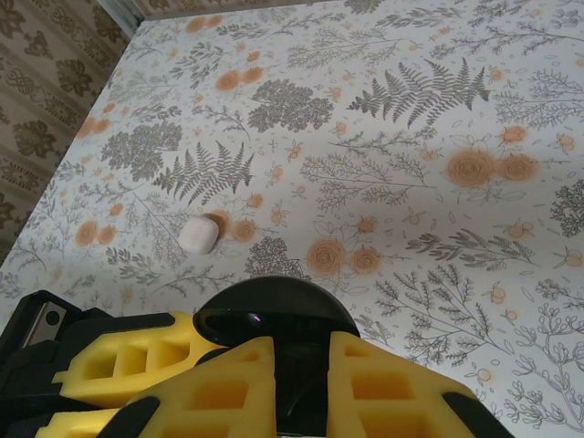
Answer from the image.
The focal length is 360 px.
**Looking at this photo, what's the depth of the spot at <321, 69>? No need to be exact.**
49cm

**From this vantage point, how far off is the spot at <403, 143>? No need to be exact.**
40cm

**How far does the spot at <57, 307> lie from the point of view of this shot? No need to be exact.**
15cm

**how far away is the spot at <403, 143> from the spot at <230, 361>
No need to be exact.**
37cm

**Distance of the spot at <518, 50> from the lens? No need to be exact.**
40cm

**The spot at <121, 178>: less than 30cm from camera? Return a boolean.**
false

